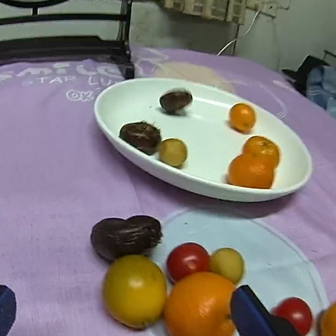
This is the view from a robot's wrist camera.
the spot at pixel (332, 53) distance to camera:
134.7 centimeters
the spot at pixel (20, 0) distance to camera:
40.4 centimeters
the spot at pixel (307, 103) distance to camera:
59.1 centimeters
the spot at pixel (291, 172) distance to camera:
30.9 centimeters
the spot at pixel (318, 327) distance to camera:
16.7 centimeters
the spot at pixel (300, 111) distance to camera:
52.6 centimeters
